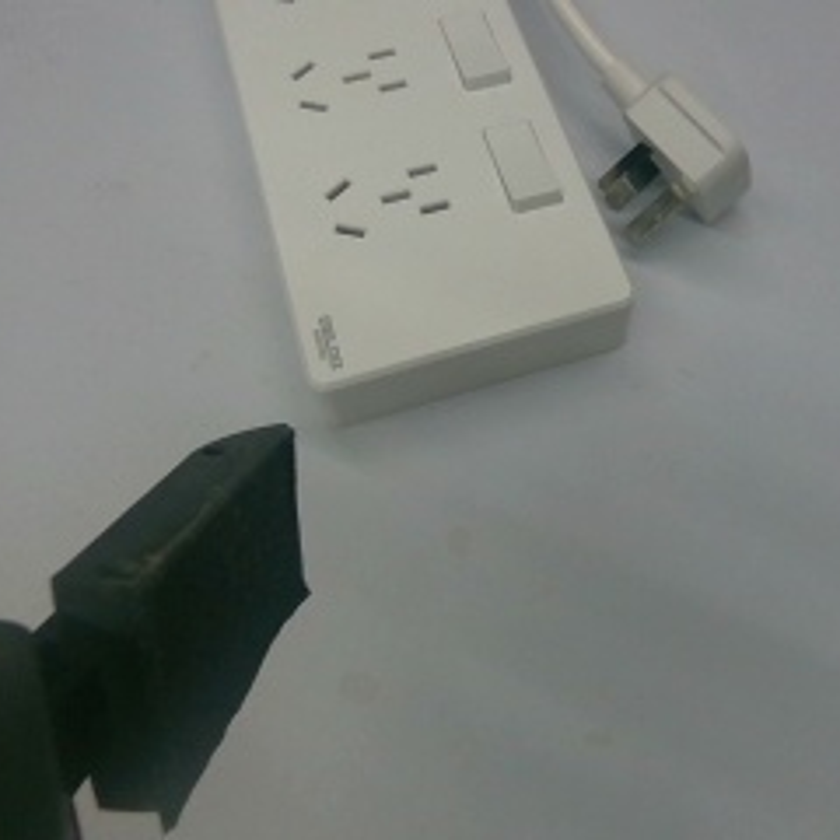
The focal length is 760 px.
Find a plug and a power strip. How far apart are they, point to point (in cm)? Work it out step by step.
Plug: at (691, 152), depth ≈ 20.1 cm
Power strip: at (460, 288), depth ≈ 19.4 cm
Difference in the image plane ≈ 7.1 cm
Depth difference = 20.1 - 19.4 = 0.7 cm
Total distance = sqrt(difference in the image plane^2 + depth difference^2) = sqrt(7.1^2 + 0.7^2) = 7.1 cm
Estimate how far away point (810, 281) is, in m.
0.226
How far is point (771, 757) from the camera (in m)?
0.179
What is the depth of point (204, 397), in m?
0.208
